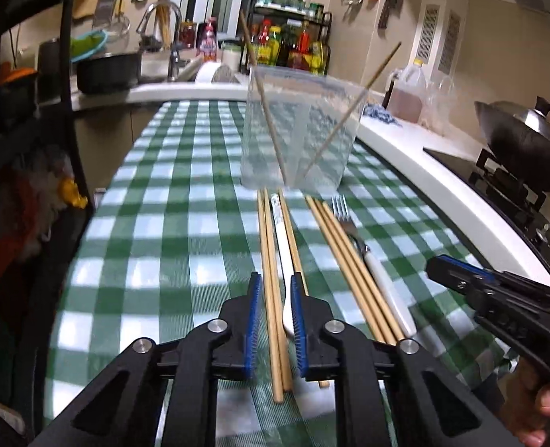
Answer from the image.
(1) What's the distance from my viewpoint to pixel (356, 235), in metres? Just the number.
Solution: 0.266
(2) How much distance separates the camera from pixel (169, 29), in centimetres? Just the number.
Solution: 85.0
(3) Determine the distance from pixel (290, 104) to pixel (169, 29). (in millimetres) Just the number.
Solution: 1158
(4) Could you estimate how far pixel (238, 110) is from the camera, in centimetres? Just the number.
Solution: 61.1
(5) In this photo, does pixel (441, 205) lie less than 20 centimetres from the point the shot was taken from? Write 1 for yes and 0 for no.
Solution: 0
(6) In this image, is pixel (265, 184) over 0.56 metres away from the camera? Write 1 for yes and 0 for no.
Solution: 0
